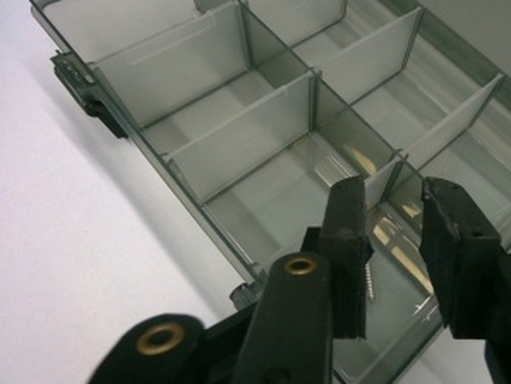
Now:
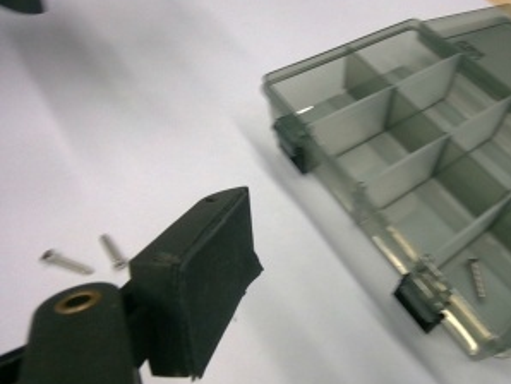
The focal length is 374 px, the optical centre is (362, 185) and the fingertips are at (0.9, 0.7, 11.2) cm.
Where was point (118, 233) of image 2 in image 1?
out of view
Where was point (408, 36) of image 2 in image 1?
out of view
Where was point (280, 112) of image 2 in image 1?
[57, 48]
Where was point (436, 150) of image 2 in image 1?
[302, 93]
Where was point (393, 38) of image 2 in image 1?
out of view
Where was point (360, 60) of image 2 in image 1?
out of view
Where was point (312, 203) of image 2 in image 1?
[137, 178]
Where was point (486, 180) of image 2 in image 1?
[371, 136]
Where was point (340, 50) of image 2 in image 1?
out of view
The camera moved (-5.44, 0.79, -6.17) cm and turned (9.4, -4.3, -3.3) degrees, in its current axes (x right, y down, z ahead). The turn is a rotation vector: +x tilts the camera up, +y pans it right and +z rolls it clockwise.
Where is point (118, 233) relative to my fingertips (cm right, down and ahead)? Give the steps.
Same point in image 1: out of view, so can't triangulate
Depth by eye: about 20.4 cm
Right of the camera: about -13.5 cm
Down from the camera: about 2.7 cm
From the fingertips = (right, down, depth) - fingertips = (-13.5, 2.7, 20.4) - (0.9, 0.7, 11.2) = (-14.4, 2.0, 9.2) cm
Between the fingers? no
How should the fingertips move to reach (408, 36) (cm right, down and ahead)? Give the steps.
Same point in image 1: out of view, so can't triangulate
Depth by eye: about 28.3 cm
Right of the camera = (x - centre x) * depth / focal length = (408 - 362) * 28.3 / 374 = 3.5 cm
Down from the camera = (y - centre y) * depth / focal length = (36 - 185) * 28.3 / 374 = -11.3 cm
From the fingertips = (right, down, depth) - fingertips = (3.5, -11.3, 28.3) - (0.9, 0.7, 11.2) = (2.6, -12.0, 17.1) cm
Between the fingers? no
